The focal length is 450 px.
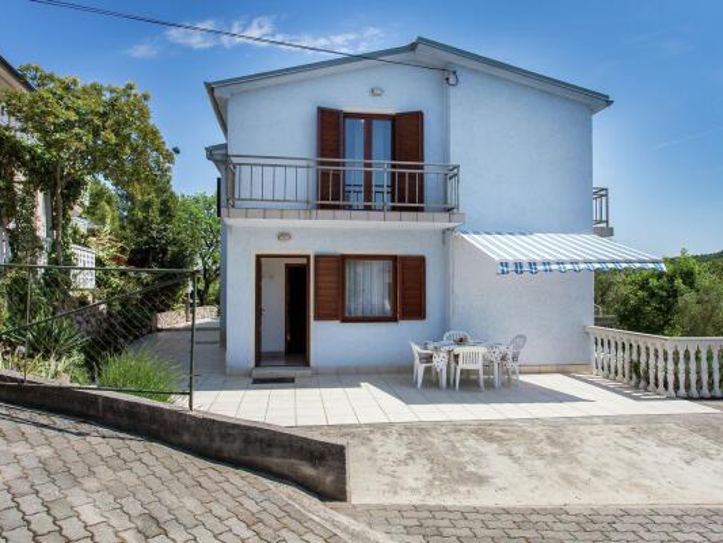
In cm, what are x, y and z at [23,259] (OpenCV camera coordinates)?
(-1271, -44, 1694)

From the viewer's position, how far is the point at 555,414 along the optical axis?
10443 mm

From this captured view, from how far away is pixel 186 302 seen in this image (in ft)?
119

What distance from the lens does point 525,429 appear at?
30.9 ft

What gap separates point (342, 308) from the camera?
14.6 m

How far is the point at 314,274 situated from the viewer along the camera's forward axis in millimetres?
14434

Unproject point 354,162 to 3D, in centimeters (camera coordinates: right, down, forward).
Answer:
(-22, -357, 1462)

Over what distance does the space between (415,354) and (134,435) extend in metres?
7.79

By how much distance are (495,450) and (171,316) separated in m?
28.4

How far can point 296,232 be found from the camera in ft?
47.2

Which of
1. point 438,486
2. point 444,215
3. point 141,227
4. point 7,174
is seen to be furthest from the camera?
point 141,227

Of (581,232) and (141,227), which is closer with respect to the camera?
(581,232)

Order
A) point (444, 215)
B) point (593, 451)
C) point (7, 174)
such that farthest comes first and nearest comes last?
point (7, 174), point (444, 215), point (593, 451)

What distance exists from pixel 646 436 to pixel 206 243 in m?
38.9

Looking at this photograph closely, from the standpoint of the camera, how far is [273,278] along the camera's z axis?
696 inches

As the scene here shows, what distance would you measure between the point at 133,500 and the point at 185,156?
3067 cm

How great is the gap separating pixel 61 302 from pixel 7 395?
8.87 meters

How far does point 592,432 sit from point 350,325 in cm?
760

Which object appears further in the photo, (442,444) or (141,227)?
(141,227)

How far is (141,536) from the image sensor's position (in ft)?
15.7

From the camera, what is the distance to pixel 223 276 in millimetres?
16429

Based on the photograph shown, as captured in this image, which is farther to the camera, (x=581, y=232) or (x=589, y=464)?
(x=581, y=232)

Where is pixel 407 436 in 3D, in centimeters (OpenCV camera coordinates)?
(92, 327, 888)
